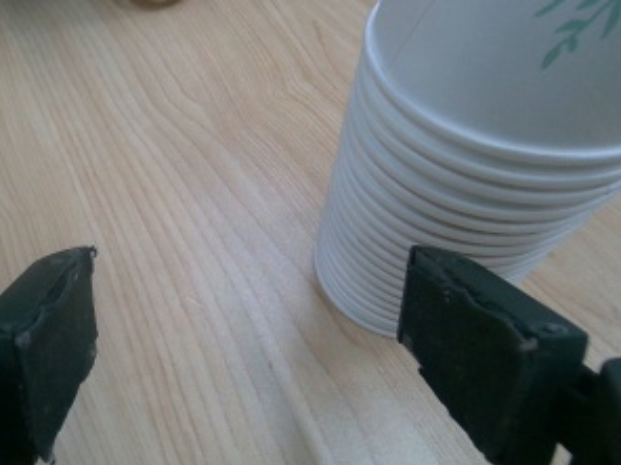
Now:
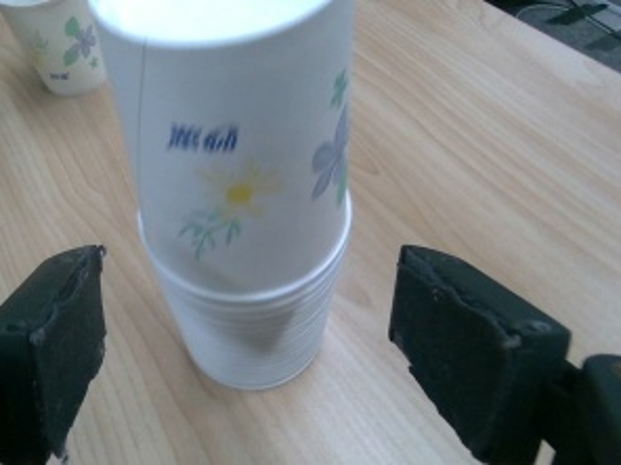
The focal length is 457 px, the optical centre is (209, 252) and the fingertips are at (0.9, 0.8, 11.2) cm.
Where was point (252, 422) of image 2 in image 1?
[410, 378]
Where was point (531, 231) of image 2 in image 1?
out of view
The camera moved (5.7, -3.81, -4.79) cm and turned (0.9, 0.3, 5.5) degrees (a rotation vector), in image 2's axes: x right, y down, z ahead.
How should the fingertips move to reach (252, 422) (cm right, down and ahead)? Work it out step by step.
Same point in image 1: (410, 378)
Lens distortion: small
Corrected for the turn = (410, 378) rotated by (-0.9, -0.3, -5.5) degrees = (419, 366)
Disparity in x = 419 - 252 = 167 px
Pixels from centre = 419 - 209 = 210 px
Depth = (focal length × move right - pixels from centre × move ahead) / disparity = (457 × 5.7 - 210 × (-4.79)) / 167 = (2604.9 - (-1005.9)) / 167 = 3610.8 / 167 = 21.6 cm
Right of the camera = (x - centre x) × depth / focal length = (252 - 209) × 21.6 / 457 = 2.0 cm
Down from the camera = (y - centre y) × depth / focal length = (422 - 252) × 21.6 / 457 = 8.0 cm
Offset = (right, down, depth) - fingertips = (2.0, 8.0, 21.6) - (0.9, 0.8, 11.2) = (1.1, 7.2, 10.4) cm
If I closed now, would that point be between the fingertips? no
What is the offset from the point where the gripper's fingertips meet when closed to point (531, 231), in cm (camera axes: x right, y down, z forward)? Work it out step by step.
Same point in image 1: out of view, so can't triangulate
Estimated depth ≈ 25.2 cm
Right of the camera ≈ 18.0 cm
Down from the camera ≈ -1.2 cm
Offset = (right, down, depth) - fingertips = (18.0, -1.2, 25.2) - (0.9, 0.8, 11.2) = (17.1, -2.0, 14.0) cm
If I closed now, would that point be between the fingertips? no
